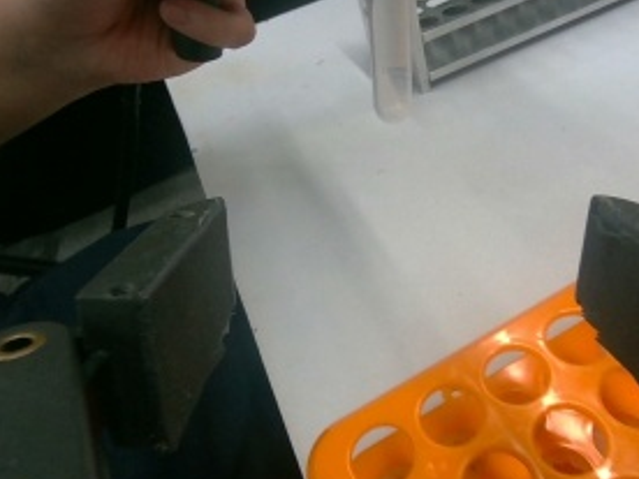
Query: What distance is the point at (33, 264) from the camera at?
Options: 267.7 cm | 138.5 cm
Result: 138.5 cm
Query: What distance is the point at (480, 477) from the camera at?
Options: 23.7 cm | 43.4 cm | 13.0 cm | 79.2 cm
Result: 13.0 cm
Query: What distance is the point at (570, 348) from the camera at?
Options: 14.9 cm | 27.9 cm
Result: 14.9 cm
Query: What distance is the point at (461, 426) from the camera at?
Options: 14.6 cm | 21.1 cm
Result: 14.6 cm
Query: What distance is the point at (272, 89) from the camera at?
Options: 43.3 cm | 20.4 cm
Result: 43.3 cm
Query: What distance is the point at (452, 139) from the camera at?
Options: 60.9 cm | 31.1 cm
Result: 31.1 cm
